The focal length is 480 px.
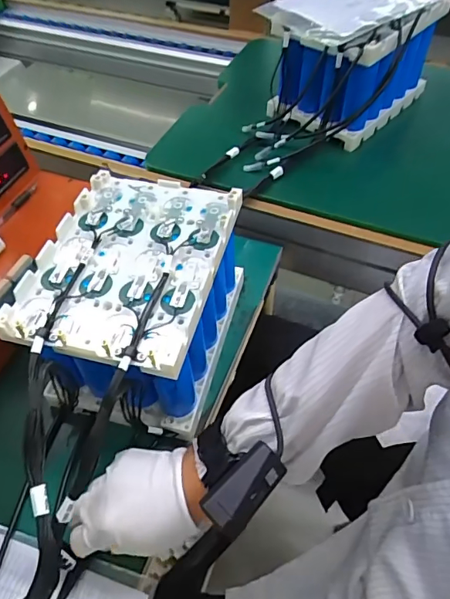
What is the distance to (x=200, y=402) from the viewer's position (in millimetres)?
533

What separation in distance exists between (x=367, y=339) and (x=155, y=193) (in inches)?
11.83

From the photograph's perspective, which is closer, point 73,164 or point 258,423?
point 258,423

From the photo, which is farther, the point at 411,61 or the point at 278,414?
the point at 411,61

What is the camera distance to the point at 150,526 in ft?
1.291

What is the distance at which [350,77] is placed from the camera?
70.0cm

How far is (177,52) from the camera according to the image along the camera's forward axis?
1114 millimetres

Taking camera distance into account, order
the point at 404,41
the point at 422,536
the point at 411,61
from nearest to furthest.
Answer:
the point at 422,536 → the point at 404,41 → the point at 411,61

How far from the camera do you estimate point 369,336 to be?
378mm

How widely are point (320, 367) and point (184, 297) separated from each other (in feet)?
0.469

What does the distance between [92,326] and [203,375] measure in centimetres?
16.0

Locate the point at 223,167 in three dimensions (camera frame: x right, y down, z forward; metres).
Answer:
(-0.003, -0.209, 0.750)

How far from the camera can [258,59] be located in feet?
3.368

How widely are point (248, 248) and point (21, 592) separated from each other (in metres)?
0.483

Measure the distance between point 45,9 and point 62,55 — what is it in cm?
12.3

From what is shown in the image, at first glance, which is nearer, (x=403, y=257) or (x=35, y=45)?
(x=403, y=257)

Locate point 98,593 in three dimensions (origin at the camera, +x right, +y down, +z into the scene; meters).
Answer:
(-0.116, 0.269, 0.437)

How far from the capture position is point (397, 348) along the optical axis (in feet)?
1.195

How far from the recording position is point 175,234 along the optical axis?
19.90 inches

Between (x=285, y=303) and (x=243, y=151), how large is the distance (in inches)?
17.23

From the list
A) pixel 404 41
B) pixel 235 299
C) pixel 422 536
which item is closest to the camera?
pixel 422 536

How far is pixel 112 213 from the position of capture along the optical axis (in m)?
0.528

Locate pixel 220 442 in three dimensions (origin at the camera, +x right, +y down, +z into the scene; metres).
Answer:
(-0.004, 0.122, 0.408)
